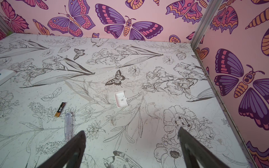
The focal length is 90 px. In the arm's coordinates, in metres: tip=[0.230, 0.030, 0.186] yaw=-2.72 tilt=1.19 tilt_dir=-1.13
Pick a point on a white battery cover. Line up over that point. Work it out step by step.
White battery cover: at (121, 99)
Going straight down, the gripper lands at: (133, 156)
Error right in the image ≈ -0.040 m
Error up in the image ≈ 0.147 m
Image right, in the arm's axes = (cos(yaw), sin(yaw)) = (cos(-2.72), sin(-2.72)) = (-0.912, -0.409)
Image up, in the arm's axes = (-sin(yaw), cos(yaw)) = (0.409, -0.912)
Move = error right * image right + error up * image up = -0.040 * (-0.912, -0.409) + 0.147 * (0.409, -0.912) = (0.097, -0.118) m
Target = tip + move = (0.230, 0.030) + (0.097, -0.118) = (0.327, -0.088) m
Distance to move = sqrt(0.097^2 + (-0.118)^2) = 0.153 m
Already lined up (within 0.02 m)? 0.153 >= 0.02, so no
